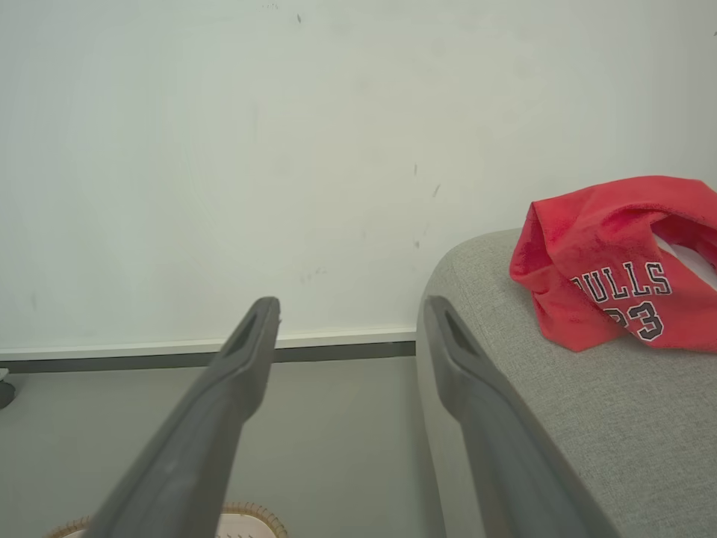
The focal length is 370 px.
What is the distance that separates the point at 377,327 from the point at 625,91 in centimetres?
54.7

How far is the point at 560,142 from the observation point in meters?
0.546

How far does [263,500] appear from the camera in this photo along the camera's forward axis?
50.8 centimetres

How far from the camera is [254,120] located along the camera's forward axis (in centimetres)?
54.3

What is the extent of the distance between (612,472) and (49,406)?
927 mm

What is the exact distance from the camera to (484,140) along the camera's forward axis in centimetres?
54.9

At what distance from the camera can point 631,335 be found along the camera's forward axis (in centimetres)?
25.6

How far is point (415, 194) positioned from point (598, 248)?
377 mm

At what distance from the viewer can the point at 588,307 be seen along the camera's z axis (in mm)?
254

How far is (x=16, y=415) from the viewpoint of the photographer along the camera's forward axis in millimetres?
665

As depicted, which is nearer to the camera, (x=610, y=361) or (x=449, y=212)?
(x=610, y=361)

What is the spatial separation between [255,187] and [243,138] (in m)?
0.074

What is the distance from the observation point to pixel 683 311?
0.740 feet

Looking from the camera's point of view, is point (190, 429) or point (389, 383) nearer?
point (190, 429)

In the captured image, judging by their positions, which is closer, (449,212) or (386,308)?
(449,212)

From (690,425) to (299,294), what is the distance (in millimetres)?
575

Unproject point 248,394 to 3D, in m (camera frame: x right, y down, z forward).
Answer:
(-0.027, 0.031, 0.085)

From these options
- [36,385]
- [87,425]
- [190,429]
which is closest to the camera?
[190,429]

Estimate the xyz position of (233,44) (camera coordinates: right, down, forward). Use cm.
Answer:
(-16.9, -30.3, 50.1)

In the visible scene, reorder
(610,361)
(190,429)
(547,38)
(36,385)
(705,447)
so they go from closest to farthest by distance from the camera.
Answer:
(190,429), (705,447), (610,361), (547,38), (36,385)

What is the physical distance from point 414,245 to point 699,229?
1.360ft

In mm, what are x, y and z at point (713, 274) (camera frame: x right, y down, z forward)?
(256, 3, 241)

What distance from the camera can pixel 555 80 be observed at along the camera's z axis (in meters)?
0.509
